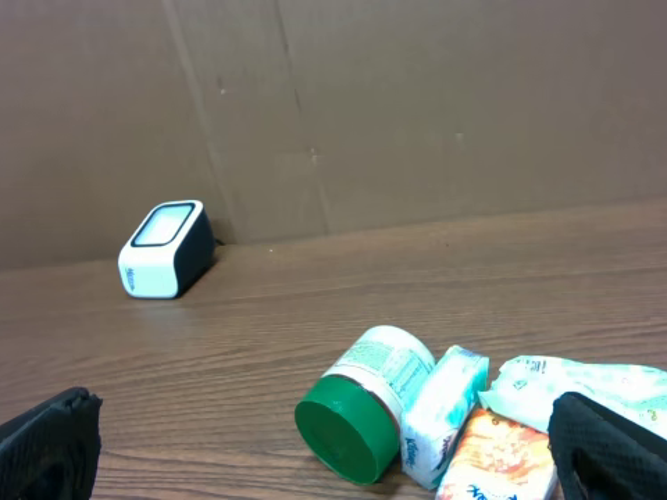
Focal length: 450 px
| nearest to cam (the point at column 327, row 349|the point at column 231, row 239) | the point at column 327, row 349 |
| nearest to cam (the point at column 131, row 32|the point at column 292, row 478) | the point at column 292, row 478 |
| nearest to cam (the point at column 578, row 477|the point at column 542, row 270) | the point at column 578, row 477 |
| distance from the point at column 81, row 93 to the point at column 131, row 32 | 12.5 cm |
